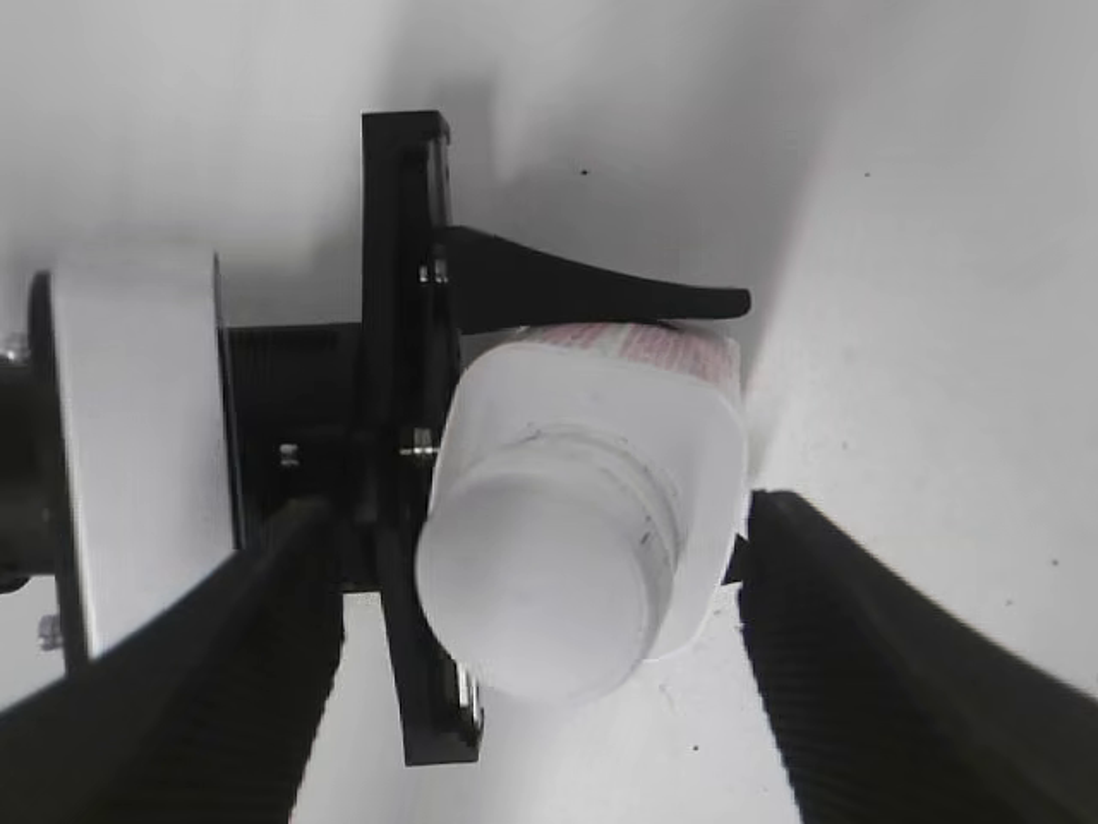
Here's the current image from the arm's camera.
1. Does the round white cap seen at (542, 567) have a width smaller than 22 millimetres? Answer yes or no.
no
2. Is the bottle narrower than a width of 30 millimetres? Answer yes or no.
no
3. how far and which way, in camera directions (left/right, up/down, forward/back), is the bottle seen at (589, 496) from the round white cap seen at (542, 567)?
7 millimetres right, 11 millimetres up, 3 millimetres back
